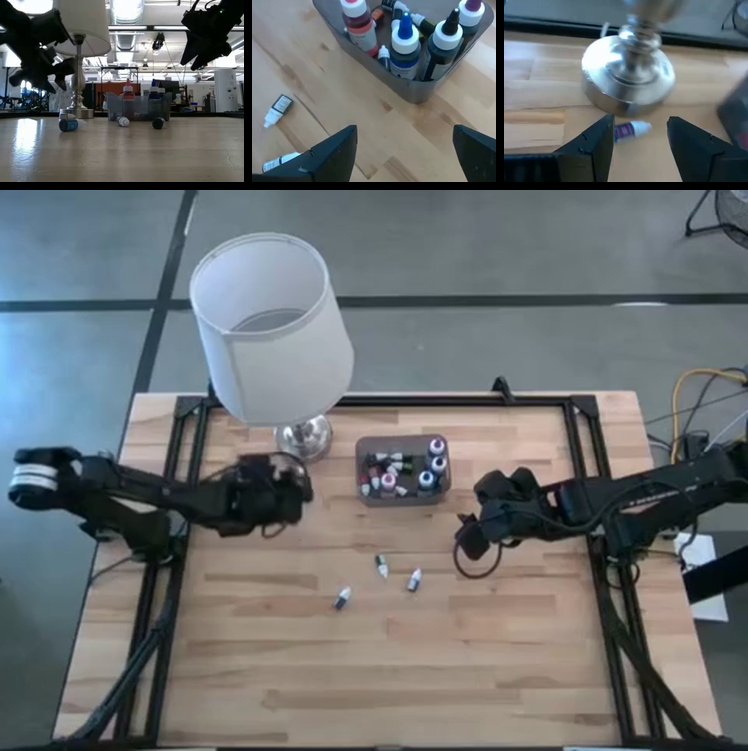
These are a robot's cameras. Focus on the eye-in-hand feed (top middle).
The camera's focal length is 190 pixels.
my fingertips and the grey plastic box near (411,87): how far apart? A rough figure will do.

Close to 0.11 metres.

